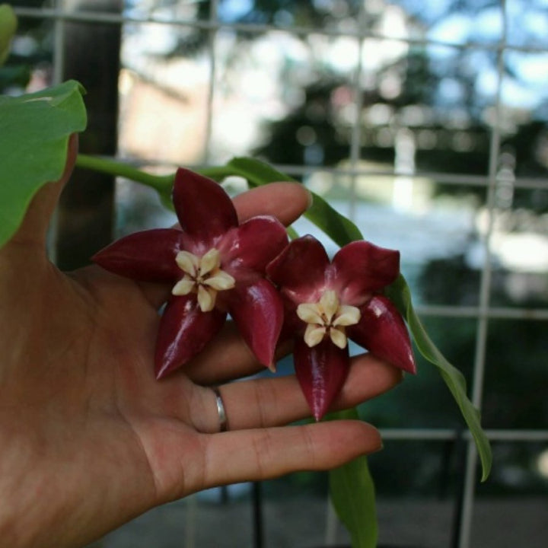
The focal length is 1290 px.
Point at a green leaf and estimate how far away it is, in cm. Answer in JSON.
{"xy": [444, 371], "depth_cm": 46.2}
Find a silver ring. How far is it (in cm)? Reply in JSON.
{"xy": [221, 410], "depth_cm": 52.1}
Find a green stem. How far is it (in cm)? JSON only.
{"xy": [125, 172], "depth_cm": 51.6}
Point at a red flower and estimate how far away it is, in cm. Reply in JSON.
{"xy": [205, 272], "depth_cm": 48.0}
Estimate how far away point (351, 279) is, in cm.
47.9
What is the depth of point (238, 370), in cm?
53.1
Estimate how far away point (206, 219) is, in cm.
49.1
